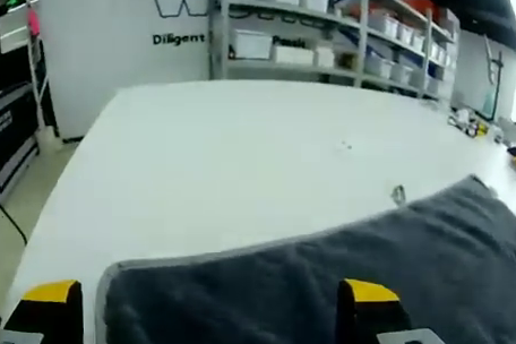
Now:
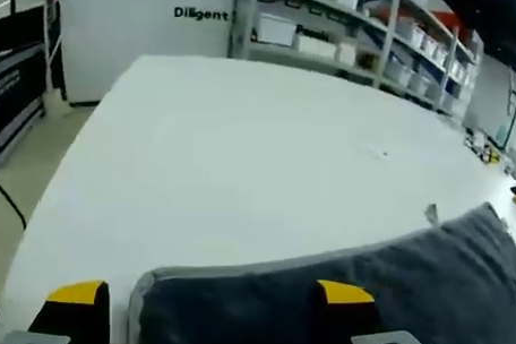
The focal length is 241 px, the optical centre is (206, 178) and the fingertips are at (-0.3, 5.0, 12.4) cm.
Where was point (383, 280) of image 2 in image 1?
[331, 262]
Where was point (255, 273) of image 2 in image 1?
[211, 260]
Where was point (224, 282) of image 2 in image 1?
[180, 269]
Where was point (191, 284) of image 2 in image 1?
[155, 273]
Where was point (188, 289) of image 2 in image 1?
[152, 277]
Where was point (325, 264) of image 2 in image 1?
[274, 249]
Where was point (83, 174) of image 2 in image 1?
[70, 199]
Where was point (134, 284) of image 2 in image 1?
[100, 276]
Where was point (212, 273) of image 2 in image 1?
[172, 262]
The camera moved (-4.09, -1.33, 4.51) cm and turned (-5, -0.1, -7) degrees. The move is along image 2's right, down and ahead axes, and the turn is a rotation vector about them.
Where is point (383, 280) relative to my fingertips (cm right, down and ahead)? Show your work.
In image 1: (331, 262)
Lens distortion: too large to triangulate
Depth ≈ 14.5 cm
Right of the camera ≈ 14.5 cm
Down from the camera ≈ 8.3 cm
From the fingertips = (right, down, depth) - fingertips = (14.5, 8.3, 14.5) - (-0.3, 5.0, 12.4) = (14.8, 3.3, 2.1) cm
Would the fingertips close on that exact spot? no
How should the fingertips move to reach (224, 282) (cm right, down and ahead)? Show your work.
In image 1: (180, 269)
Lens distortion: too large to triangulate
Depth ≈ 14.3 cm
Right of the camera ≈ 1.1 cm
Down from the camera ≈ 6.6 cm
From the fingertips = (right, down, depth) - fingertips = (1.1, 6.6, 14.3) - (-0.3, 5.0, 12.4) = (1.4, 1.6, 1.9) cm
Would the fingertips close on that exact spot? no
